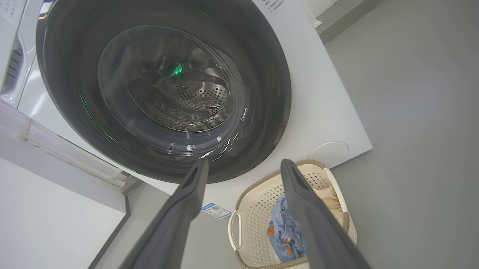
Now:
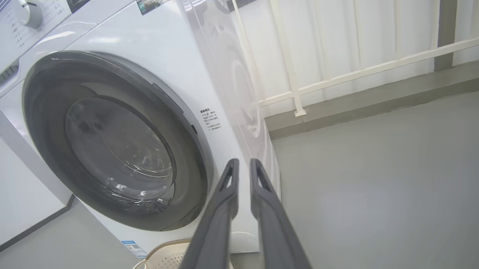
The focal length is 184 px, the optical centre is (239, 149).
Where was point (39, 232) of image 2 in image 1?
[114, 244]
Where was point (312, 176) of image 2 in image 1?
[362, 75]
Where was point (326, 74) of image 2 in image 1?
out of view
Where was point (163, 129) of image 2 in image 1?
[222, 25]
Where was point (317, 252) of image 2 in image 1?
[412, 134]
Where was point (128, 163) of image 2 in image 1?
[180, 118]
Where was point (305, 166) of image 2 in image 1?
[349, 70]
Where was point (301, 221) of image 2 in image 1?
[375, 118]
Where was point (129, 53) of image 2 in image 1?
out of view
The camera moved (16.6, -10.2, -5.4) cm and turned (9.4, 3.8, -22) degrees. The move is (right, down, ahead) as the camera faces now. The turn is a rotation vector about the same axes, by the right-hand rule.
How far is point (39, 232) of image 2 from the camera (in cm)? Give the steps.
Same point in image 1: (114, 244)
Lens distortion: too large to triangulate
Depth ~ 134.2 cm
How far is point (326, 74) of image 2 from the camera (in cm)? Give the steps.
Same point in image 1: out of view, so can't triangulate
Depth ~ 114.7 cm
